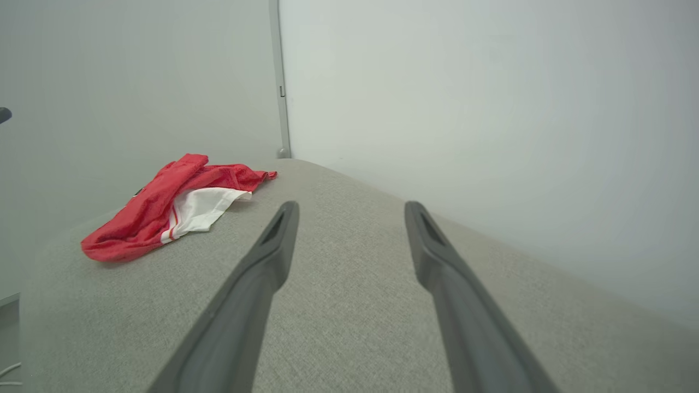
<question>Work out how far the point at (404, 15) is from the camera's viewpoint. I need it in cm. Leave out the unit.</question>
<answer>55.8</answer>
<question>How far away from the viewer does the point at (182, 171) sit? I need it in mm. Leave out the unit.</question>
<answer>394</answer>
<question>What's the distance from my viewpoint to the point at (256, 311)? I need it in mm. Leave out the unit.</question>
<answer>67</answer>
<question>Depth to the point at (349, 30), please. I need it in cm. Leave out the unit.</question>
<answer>66.4</answer>
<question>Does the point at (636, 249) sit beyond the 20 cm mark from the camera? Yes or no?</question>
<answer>yes</answer>
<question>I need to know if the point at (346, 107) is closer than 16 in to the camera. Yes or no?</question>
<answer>no</answer>
